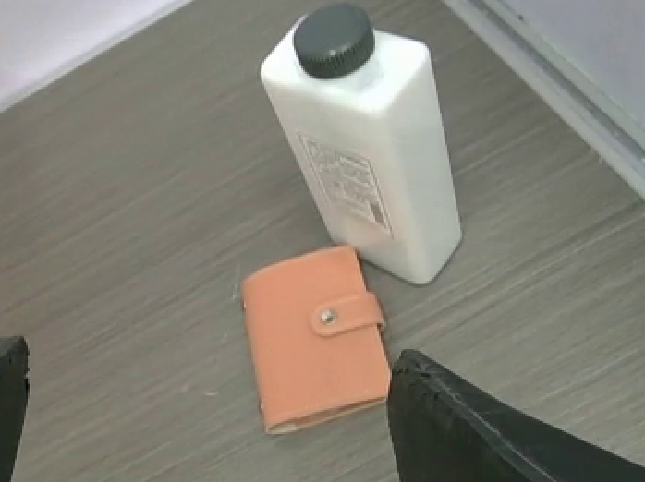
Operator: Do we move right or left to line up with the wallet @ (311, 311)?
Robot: Right
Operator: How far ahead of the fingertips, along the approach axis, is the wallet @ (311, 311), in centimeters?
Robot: 17.7 centimeters
